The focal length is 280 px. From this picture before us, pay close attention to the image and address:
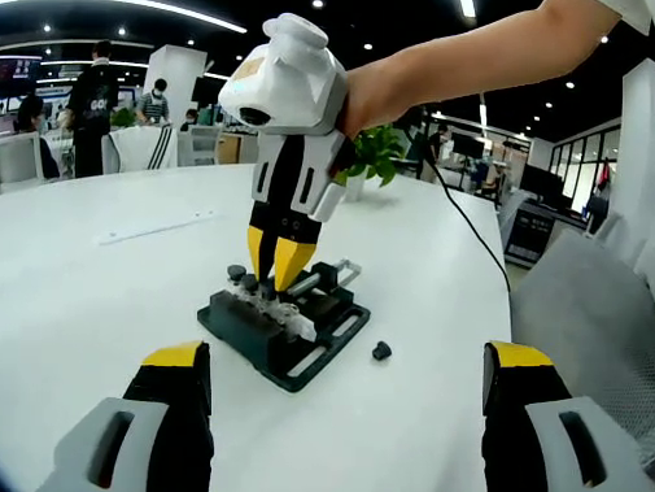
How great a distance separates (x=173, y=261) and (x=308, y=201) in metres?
0.279

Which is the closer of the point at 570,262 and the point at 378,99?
the point at 378,99

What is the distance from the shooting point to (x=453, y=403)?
8.28 inches

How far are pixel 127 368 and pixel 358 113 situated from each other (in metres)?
0.298

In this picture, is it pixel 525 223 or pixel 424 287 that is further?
pixel 525 223

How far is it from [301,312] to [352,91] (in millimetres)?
207

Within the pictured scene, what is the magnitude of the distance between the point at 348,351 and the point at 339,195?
0.530ft

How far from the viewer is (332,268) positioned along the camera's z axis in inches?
13.19

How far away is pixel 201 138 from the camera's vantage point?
8.351ft

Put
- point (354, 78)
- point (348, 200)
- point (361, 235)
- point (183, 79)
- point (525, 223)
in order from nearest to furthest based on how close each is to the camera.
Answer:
point (354, 78) → point (361, 235) → point (348, 200) → point (525, 223) → point (183, 79)

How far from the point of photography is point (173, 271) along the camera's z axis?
0.342m

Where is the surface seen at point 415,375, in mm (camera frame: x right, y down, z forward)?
(86, 131, 245)

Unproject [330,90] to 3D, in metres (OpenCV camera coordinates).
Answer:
(0.001, -0.108, 0.170)

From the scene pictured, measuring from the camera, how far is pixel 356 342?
11.24 inches

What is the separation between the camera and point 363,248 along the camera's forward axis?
1.744ft

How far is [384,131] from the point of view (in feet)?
2.487

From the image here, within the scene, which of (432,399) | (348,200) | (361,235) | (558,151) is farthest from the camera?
(558,151)

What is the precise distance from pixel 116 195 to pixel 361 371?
73.9 centimetres

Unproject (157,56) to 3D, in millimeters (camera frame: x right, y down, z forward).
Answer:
(-3224, -3391, 3453)

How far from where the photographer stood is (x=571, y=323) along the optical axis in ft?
0.736

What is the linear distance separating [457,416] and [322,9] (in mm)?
4323

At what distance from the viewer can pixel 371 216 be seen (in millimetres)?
759

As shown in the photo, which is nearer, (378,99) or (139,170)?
(378,99)
